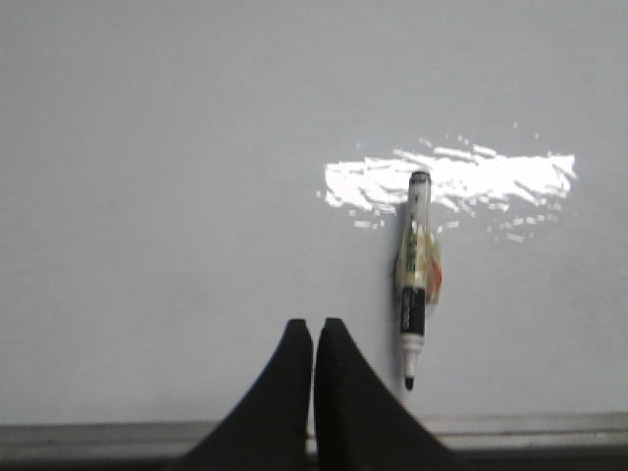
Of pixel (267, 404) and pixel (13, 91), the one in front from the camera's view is pixel (267, 404).
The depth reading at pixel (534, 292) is 327 millimeters.
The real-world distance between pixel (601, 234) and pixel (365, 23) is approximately 246 millimeters.
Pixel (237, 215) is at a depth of 340 millimeters.
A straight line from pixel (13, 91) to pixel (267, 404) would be 389 millimeters long.
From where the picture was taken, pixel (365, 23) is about 409 millimeters away.
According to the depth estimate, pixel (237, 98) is 377 millimeters from the camera.
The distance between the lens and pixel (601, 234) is 347 millimeters.
